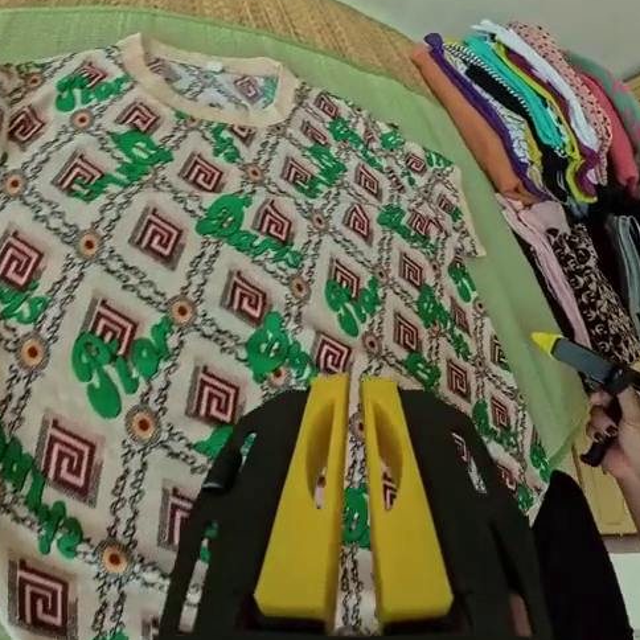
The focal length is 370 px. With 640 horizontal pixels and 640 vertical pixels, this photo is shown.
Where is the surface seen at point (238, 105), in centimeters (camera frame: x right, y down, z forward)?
(-10.4, -27.2, 43.1)

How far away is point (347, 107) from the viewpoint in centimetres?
56.0

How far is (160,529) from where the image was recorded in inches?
8.61

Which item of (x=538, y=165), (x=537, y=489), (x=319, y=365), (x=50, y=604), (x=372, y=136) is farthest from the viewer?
(x=538, y=165)

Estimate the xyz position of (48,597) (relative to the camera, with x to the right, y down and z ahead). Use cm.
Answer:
(-18.3, 16.4, 15.8)

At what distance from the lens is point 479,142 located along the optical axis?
767 mm

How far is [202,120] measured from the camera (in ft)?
1.280

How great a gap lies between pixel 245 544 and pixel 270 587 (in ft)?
0.037

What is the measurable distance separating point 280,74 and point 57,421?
1.706 feet

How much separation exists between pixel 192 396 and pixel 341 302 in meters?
0.186

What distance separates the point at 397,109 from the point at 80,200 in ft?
1.932

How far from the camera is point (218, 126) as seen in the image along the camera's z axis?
39.8 cm

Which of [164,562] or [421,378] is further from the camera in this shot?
[421,378]

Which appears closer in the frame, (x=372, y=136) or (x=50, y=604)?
(x=50, y=604)

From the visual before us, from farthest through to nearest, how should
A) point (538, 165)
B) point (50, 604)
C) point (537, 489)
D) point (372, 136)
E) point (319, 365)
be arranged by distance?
1. point (538, 165)
2. point (372, 136)
3. point (537, 489)
4. point (319, 365)
5. point (50, 604)

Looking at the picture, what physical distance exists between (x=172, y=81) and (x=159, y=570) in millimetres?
495

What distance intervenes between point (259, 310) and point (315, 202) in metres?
0.165

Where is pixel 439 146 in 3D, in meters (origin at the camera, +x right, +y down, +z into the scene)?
(0.230, -0.357, 0.695)

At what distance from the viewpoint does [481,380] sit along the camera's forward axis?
1.544ft

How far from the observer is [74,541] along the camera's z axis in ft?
0.610

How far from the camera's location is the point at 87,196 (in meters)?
0.289

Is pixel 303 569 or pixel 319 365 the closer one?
pixel 303 569

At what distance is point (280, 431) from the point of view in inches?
3.75
